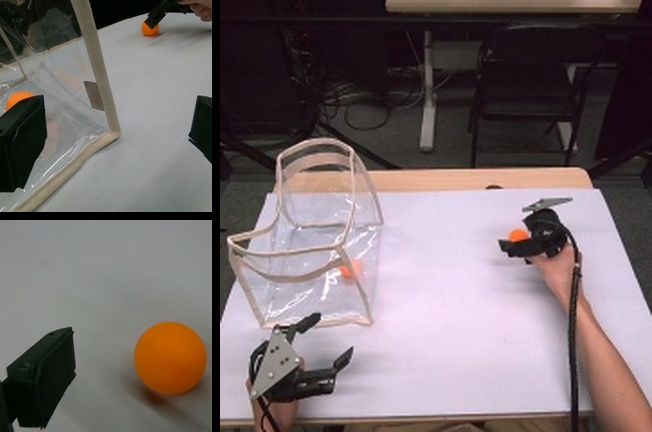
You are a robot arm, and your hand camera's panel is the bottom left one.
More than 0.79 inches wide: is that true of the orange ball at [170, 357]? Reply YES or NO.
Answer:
YES.
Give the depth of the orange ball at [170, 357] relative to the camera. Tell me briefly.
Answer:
3.6 inches, roughly.
